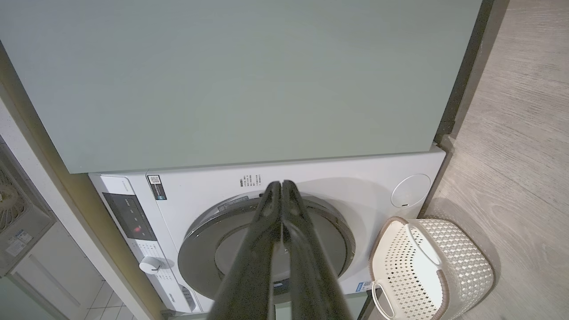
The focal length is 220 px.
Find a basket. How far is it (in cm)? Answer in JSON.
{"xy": [462, 262], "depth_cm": 43.4}
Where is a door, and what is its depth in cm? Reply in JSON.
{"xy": [209, 236], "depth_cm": 51.5}
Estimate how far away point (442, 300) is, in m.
0.399
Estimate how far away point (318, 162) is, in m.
0.480
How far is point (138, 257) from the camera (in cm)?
56.9
